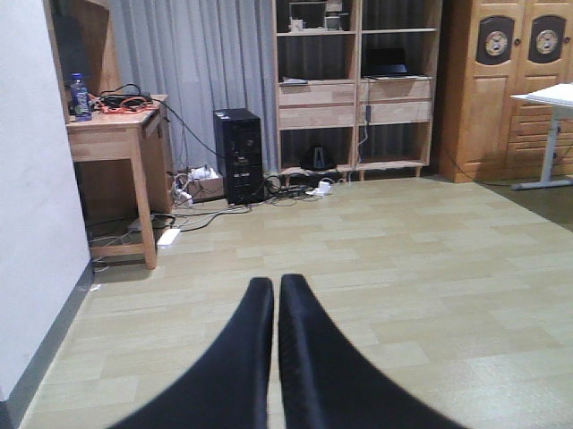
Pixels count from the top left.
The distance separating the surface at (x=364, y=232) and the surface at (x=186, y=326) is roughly 4 feet.
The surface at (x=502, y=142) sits 11 feet from the camera.
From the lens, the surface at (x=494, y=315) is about 6 feet away.
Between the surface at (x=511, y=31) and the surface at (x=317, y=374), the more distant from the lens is the surface at (x=511, y=31).
